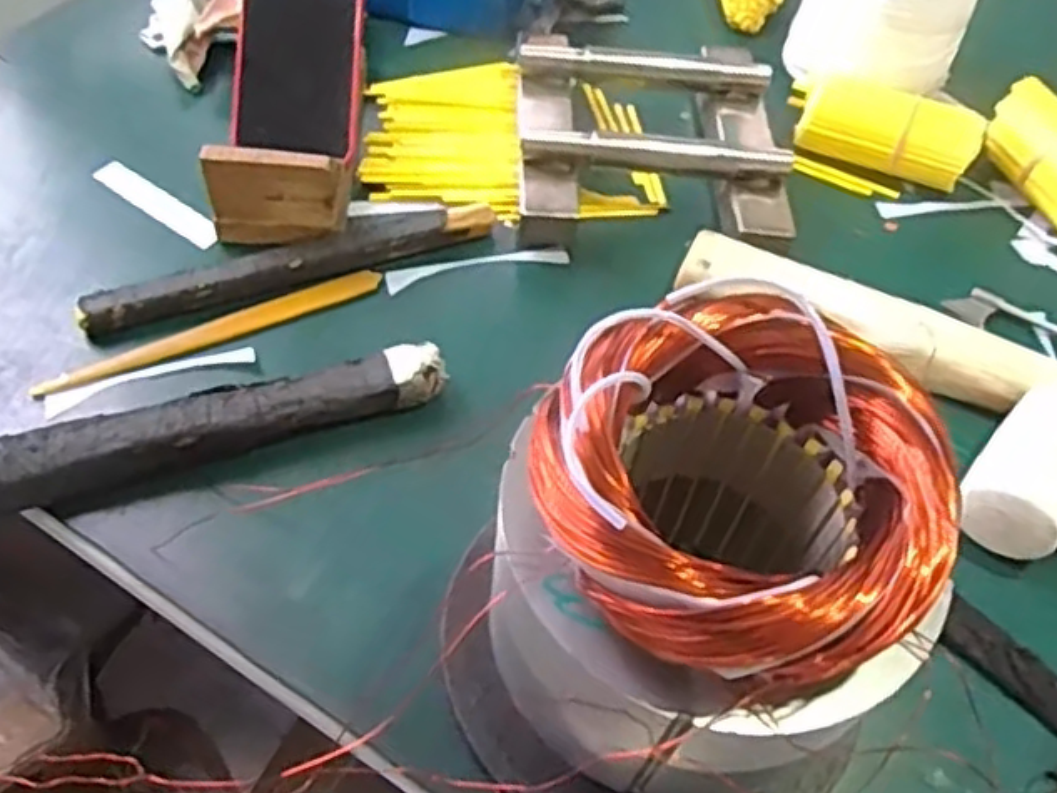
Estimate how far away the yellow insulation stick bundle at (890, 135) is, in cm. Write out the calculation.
Edge pixels: (801, 111), (979, 154)
Actual span ≈ 12.8 cm
Span in the image = sqrt((979 - 801)^2 + (154 - 111)^2) = 183 px
Focal length ≈ 940 px
Distance from the camera = focal length * actual span / span in the image = 940 * 12.8 / 183 = 65.7 cm
